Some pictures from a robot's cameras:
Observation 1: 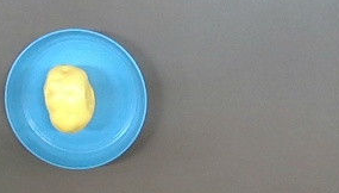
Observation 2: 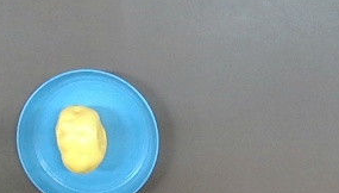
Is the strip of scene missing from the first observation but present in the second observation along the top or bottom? Top.
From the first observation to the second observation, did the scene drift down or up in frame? Down.
